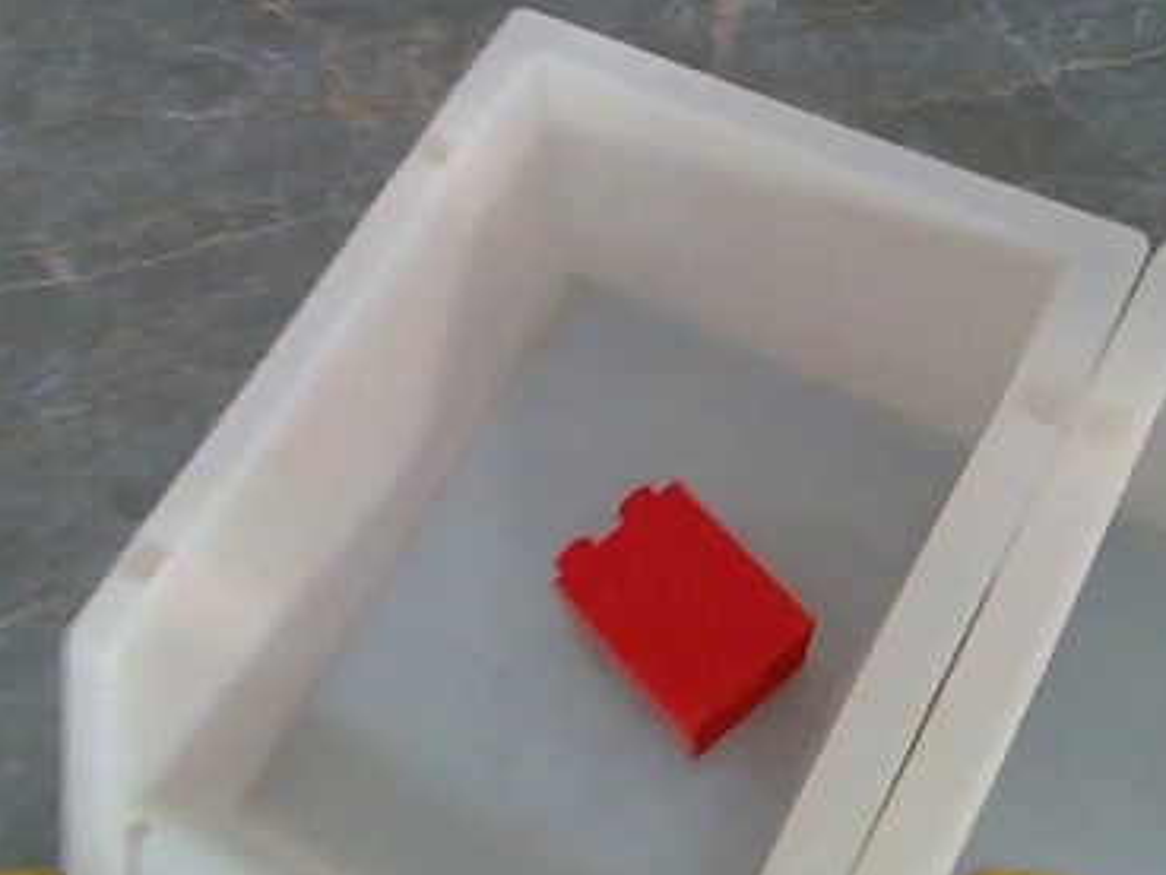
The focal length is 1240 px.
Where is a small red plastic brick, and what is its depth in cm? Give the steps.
Pixel: (670, 594)
Edge pixels: (618, 665), (748, 555)
Size in pixels = √((748 − 618)² + (665 − 555)²) = 170 px
Actual size ≈ 3.2 cm
Distance from the camera = focal length × actual size / size in pixels = 1240 × 3.2 / 170 = 23.3 cm
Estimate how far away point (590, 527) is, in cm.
27.2
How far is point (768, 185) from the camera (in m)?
0.221
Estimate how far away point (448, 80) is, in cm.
33.0
